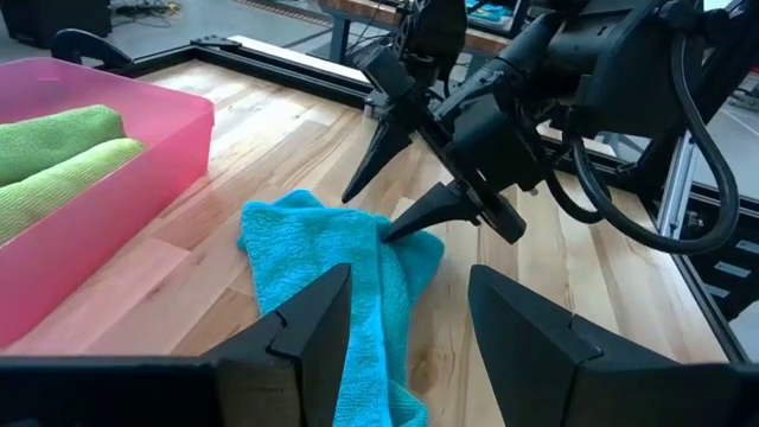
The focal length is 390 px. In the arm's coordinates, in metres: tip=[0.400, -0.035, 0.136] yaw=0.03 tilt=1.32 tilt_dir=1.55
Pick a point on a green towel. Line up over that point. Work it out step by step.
Green towel: at (36, 196)
Where the gripper would land: below the picture
Gap right in the picture ≈ -0.226 m
Gap up in the picture ≈ 0.136 m
Picture right, in the arm's axes = (cos(yaw), sin(yaw)) = (cos(0.03), sin(0.03)) = (1.000, 0.030)
Picture up, in the arm's axes = (-sin(yaw), cos(yaw)) = (-0.030, 1.000)
Move = gap right × picture right + gap up × picture up = -0.226 × (1.000, 0.030) + 0.136 × (-0.030, 1.000) = (-0.230, 0.129) m
New position = tip + move = (0.400, -0.035) + (-0.230, 0.129) = (0.170, 0.094) m
Distance to move = √((-0.230)² + 0.129²) = 0.264 m
Lined up to begin with (within 0.02 m)? 0.264 ≥ 0.02, so no
